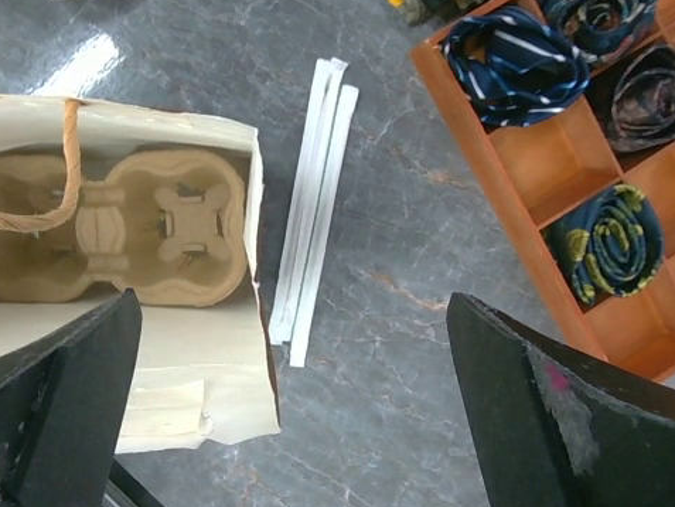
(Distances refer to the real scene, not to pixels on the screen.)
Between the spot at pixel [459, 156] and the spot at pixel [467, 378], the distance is 36.9 cm.
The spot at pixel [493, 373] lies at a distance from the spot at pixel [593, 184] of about 39.8 cm.
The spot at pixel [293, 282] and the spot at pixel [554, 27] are 27.9 cm apart.
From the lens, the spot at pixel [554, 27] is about 40.8 cm away.
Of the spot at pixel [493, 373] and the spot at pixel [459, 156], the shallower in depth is the spot at pixel [493, 373].
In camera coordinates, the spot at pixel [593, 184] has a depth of 46.7 cm.
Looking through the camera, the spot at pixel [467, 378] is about 13.8 cm away.
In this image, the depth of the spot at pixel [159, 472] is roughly 47.6 cm.
